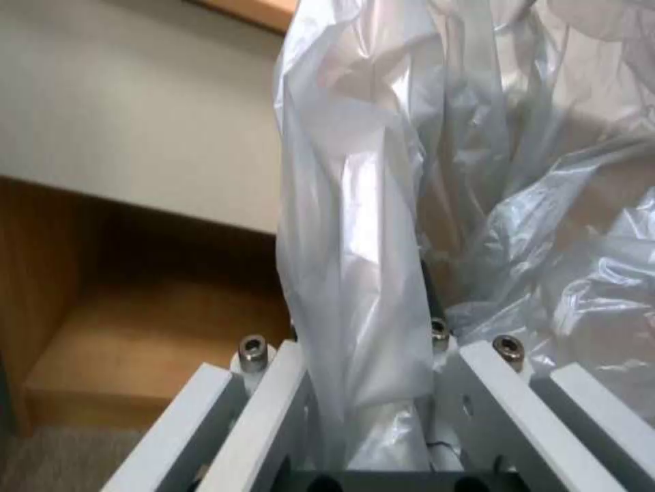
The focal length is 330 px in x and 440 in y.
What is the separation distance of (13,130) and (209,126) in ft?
0.52

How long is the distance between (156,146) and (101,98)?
0.05 metres

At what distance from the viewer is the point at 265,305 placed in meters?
0.60

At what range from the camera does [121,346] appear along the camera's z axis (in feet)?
1.51

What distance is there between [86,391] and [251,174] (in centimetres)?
30.7

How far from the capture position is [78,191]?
0.30 meters

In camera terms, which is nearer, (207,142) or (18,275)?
(207,142)

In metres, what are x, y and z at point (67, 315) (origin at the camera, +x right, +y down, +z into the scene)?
(-0.370, 0.075, 0.466)

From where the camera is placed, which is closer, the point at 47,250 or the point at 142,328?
the point at 47,250

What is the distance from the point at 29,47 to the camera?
25.2 cm

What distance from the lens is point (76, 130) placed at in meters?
0.28

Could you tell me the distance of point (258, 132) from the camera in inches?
11.87

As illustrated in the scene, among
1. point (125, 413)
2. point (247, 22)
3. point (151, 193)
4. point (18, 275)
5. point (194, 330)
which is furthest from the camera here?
point (194, 330)

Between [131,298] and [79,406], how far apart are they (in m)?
0.14

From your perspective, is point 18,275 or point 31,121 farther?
point 18,275

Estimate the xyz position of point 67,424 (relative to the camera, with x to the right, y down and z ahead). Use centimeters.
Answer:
(-33.9, 17.5, 42.6)

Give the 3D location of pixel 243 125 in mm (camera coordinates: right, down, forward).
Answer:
(-76, -80, 297)

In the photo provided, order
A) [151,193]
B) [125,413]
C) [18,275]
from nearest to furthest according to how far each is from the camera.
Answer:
[151,193]
[18,275]
[125,413]

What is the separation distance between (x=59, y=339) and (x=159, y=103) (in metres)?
0.33

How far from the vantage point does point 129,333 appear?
0.48 meters

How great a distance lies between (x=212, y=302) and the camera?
563 millimetres

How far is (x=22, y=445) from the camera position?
405 mm

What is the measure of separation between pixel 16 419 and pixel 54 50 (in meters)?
0.36
